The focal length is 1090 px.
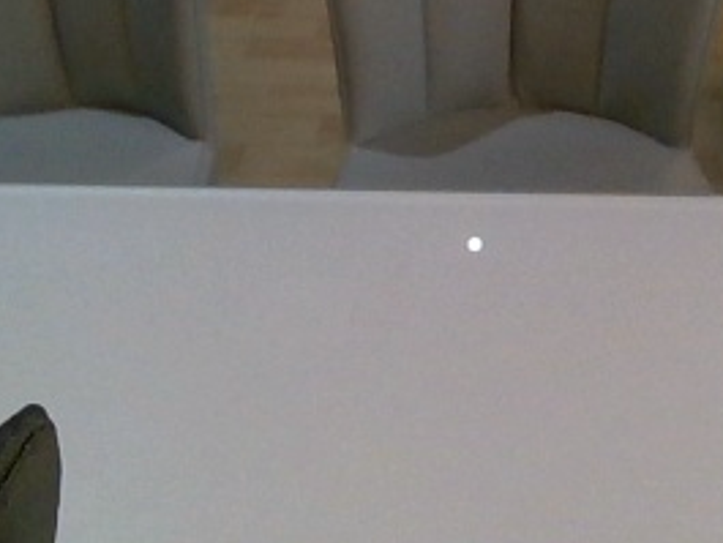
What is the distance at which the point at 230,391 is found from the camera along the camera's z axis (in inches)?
24.95

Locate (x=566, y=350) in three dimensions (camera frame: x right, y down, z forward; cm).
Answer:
(12.2, 4.7, 64.6)

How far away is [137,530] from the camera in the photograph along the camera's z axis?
0.55m

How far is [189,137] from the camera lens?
1369mm

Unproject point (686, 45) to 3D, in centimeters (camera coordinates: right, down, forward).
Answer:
(35.2, -24.5, 114.9)

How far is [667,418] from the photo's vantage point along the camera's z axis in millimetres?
597

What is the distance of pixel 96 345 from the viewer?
67.2 cm

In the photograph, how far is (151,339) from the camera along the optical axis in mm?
674

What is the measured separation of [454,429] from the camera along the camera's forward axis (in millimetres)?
599

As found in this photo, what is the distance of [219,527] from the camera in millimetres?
547

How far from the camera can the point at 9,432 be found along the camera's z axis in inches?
3.74
